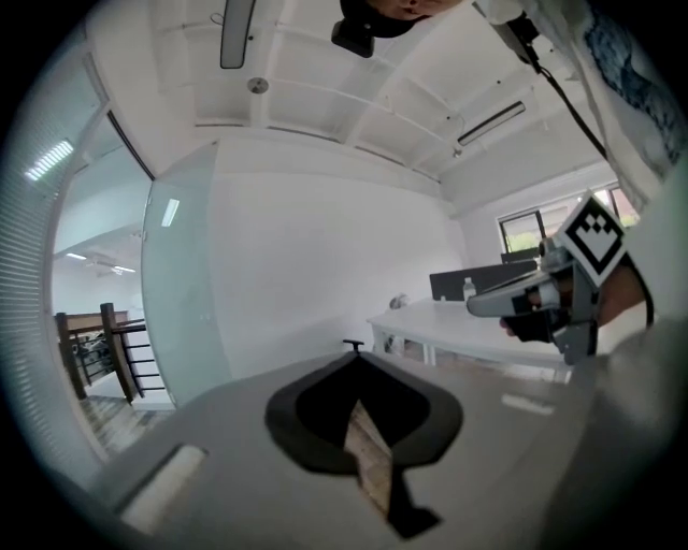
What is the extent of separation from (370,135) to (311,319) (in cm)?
288.8

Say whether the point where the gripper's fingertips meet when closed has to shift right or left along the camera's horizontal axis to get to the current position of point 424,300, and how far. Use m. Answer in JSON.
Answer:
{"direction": "right", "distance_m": 0.657}

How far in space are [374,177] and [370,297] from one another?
1.870 metres

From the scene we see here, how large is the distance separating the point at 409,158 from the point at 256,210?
2.897 metres

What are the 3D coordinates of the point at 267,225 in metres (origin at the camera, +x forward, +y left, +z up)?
(1.432, 0.797, 0.444)

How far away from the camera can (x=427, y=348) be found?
4.081 feet

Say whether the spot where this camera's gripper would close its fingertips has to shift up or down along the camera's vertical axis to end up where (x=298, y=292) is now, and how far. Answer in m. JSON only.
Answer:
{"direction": "down", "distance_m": 0.157}

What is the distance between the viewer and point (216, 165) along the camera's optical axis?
1.294 meters

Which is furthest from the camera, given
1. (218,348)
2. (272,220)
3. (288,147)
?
(288,147)

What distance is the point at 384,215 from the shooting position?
212.4 cm

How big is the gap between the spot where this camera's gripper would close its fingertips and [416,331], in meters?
0.750

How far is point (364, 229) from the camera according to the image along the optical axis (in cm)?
194.1

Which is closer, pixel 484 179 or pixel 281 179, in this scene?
pixel 281 179

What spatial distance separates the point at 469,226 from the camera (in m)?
2.997

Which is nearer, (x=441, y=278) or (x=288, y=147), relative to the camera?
(x=441, y=278)

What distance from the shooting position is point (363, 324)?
1.772 m

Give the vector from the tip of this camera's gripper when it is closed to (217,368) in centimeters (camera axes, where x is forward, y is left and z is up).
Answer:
(55.9, 74.4, -49.6)

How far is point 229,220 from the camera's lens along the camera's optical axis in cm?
127.0

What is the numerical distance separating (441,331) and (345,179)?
197.2cm

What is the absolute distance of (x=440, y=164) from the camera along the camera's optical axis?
2913 millimetres

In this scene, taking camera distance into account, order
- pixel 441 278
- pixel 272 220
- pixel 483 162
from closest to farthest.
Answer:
pixel 441 278 < pixel 272 220 < pixel 483 162

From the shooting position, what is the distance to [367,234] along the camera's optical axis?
1.944 m

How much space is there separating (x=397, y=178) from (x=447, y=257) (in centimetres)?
171.1

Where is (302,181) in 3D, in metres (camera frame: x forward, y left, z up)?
(1.648, 0.530, 1.016)

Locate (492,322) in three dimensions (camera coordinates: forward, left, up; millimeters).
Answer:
(561, -637, -232)

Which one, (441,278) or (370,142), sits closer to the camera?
(441,278)

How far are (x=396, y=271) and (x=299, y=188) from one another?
5.100 ft
